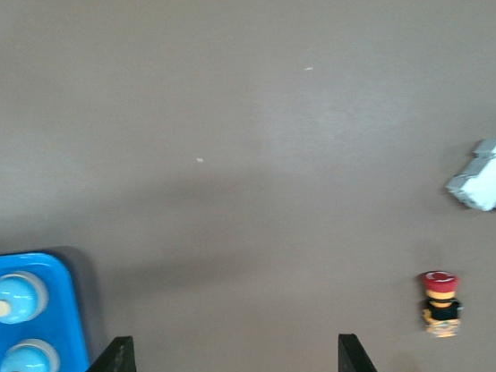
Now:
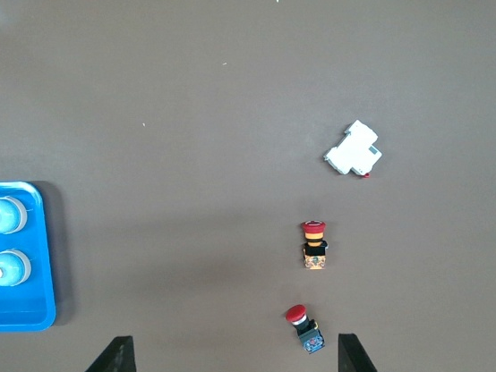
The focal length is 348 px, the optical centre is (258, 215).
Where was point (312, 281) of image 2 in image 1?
[434, 348]
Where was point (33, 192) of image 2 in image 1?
[54, 264]
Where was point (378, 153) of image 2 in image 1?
out of view
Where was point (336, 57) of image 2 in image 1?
[462, 50]
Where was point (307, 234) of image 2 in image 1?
[432, 292]
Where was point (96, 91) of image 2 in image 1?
[129, 119]
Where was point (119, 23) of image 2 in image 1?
[156, 20]
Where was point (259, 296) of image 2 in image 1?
hidden
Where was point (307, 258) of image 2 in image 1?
[433, 323]
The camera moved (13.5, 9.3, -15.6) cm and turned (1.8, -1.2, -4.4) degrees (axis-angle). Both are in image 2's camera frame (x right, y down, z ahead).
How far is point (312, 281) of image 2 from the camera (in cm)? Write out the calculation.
Same point in image 1: (434, 348)
Lens distortion: small
With the camera's turn undone = (434, 348) rotated by (-1.8, 1.2, 4.4) degrees = (434, 376)
Disparity in x = 434 - 312 = 122 px
Pixels from centre = 434 - 258 = 176 px
Depth = (focal length * move right - pixels from centre * move ahead) / disparity = (348 * 13.5 - 176 * (-15.6)) / 122 = (4698 - (-2745.6)) / 122 = 7443.6 / 122 = 61.0 cm
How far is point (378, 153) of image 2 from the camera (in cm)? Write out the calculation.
Same point in image 1: out of view, so can't triangulate
Estimated depth ~ 53.9 cm
